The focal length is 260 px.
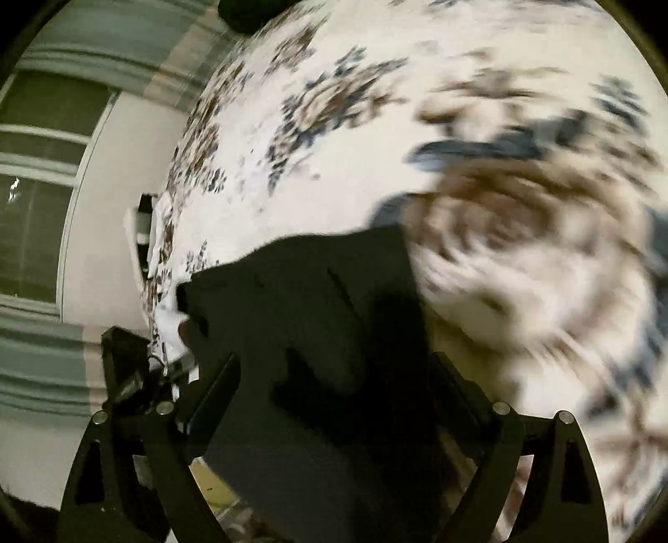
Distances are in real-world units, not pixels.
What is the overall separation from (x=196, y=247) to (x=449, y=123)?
0.524 m

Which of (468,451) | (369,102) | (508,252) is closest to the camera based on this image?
(468,451)

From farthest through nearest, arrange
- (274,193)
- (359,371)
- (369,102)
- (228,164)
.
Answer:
(228,164) → (274,193) → (369,102) → (359,371)

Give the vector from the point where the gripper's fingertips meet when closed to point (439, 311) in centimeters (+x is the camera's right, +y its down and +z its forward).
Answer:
(7.9, -1.5, 5.1)

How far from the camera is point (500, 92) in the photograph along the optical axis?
14.8 centimetres

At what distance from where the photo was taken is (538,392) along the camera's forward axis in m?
0.124

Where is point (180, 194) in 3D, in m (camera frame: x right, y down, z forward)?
(-0.492, -0.287, 0.698)

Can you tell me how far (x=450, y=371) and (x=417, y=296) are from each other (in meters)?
0.104

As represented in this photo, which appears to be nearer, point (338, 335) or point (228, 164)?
point (338, 335)

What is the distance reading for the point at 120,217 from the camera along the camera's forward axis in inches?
38.13

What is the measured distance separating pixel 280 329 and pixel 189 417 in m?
0.168

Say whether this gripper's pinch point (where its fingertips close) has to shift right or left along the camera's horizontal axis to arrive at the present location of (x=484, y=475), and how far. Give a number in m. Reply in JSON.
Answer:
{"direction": "right", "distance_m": 0.038}

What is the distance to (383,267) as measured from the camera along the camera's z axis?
0.205 meters

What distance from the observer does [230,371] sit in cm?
10.2

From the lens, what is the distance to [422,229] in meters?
0.189

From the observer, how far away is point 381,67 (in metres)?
0.238

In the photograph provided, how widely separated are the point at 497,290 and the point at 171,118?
156.0cm

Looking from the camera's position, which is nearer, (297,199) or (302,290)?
(302,290)

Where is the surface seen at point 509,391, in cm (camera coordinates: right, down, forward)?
(12.5, 7.7, 13.8)

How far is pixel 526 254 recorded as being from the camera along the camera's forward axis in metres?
0.136

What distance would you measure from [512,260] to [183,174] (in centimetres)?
95.1

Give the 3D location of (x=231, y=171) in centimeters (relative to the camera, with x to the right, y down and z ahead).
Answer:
(-19.8, -21.9, 44.6)

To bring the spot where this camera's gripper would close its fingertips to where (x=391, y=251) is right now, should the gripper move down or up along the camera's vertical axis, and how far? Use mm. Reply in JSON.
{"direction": "up", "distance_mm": 62}

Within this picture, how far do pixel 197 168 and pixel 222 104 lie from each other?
0.248m

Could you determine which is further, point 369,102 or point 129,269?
point 129,269

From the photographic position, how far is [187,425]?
0.204ft

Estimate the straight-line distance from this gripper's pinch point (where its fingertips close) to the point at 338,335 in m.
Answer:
0.072
